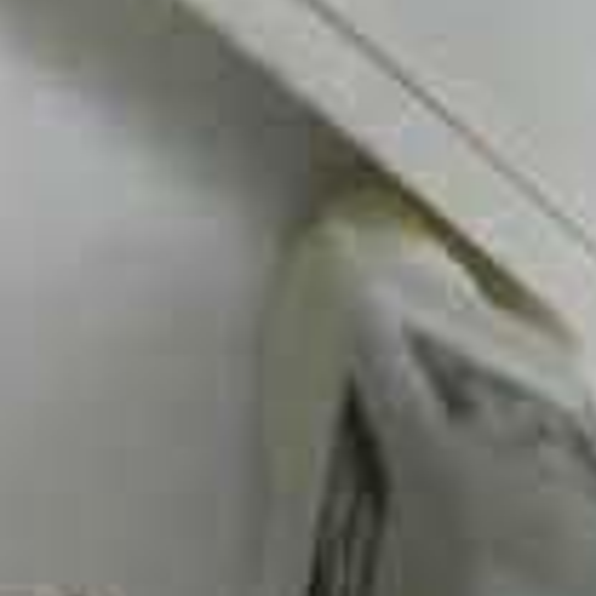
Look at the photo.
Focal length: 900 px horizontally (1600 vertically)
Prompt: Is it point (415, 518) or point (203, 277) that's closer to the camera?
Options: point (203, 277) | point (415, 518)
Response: point (415, 518)

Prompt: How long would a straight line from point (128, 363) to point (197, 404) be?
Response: 1.0 cm

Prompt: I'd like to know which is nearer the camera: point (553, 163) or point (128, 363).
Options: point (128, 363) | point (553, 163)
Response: point (553, 163)

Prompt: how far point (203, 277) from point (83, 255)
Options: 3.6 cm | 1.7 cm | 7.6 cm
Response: 1.7 cm

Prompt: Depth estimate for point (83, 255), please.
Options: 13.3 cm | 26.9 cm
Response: 13.3 cm

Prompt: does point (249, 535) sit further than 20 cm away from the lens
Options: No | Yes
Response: No

